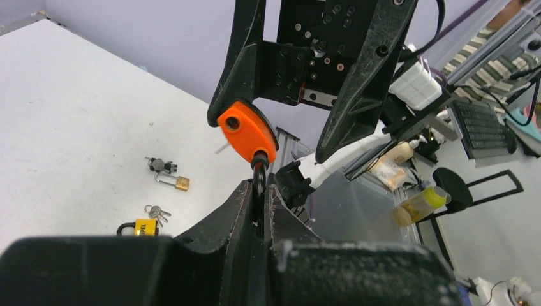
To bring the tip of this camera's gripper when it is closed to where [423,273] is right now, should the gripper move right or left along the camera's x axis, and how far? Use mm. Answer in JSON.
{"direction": "right", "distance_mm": 23}

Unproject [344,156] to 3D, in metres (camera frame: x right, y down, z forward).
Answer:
(0.153, 0.000, 0.559)

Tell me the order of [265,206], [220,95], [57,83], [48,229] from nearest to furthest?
[265,206] < [220,95] < [48,229] < [57,83]

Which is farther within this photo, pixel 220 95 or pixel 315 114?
pixel 315 114

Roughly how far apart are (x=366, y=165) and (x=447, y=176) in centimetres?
131.6

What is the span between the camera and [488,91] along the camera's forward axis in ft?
2.08

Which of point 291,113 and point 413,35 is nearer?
point 413,35

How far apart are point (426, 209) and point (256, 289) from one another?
952mm

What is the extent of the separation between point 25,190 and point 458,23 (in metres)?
1.00

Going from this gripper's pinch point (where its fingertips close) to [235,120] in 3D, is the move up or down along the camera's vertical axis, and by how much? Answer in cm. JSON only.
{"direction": "up", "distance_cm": 3.8}

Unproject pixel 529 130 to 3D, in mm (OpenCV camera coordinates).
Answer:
(2005, -201, 2102)

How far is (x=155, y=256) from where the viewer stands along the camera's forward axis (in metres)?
0.03

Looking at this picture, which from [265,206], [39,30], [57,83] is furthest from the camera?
[39,30]

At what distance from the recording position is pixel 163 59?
809mm

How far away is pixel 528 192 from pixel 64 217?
273.5 cm

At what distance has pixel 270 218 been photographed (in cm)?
9.3

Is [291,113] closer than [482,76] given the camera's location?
No

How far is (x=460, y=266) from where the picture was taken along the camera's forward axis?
7.172ft

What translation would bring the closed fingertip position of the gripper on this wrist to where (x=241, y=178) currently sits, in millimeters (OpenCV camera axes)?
(-66, 39, 565)

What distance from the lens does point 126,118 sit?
655mm

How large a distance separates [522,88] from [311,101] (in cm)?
53.5

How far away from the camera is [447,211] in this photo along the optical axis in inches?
73.29

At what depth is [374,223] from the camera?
865 mm

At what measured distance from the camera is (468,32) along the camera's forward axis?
0.71m

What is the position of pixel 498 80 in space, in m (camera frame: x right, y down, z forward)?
(0.522, -0.172, 0.620)

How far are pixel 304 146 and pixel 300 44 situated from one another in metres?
0.71

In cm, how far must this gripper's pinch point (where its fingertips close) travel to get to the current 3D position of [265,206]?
4.0
